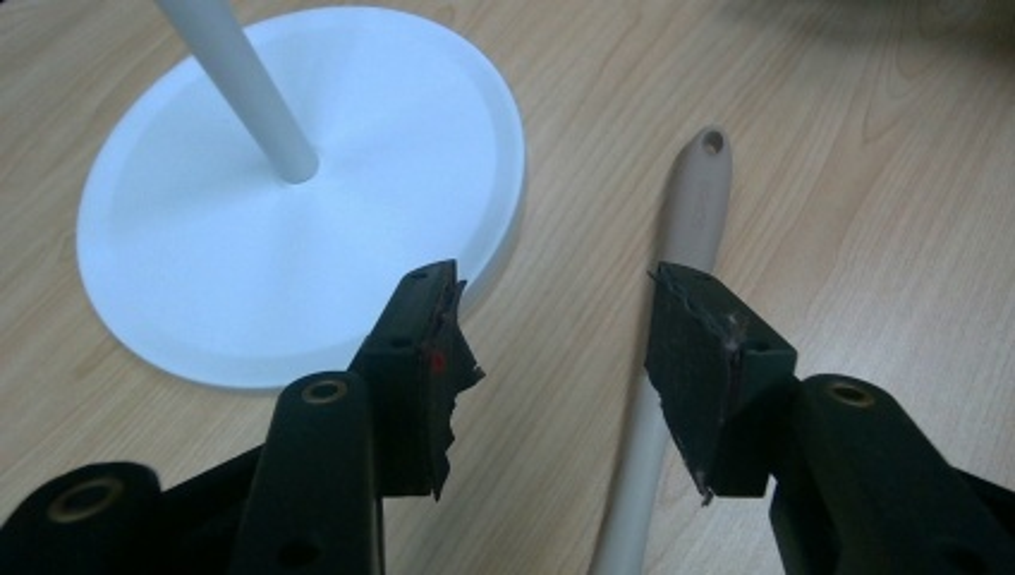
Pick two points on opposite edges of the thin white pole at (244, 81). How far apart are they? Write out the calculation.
Real size ≈ 1.9 cm
Opposite edges: (223, 96), (264, 67)
Size in pixels = √((264 - 223)² + (96 - 67)²) = 50 px
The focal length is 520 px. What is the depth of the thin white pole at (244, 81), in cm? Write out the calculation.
Distance = focal length × real size / size in pixels = 520 × 1.9 / 50 = 19.8 cm
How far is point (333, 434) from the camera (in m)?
0.063
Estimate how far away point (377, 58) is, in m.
0.269
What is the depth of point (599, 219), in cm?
23.2
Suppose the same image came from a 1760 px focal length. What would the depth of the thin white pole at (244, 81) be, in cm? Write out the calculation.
Distance = focal length × real size / size in pixels = 1760 × 1.9 / 50 = 66.9 cm
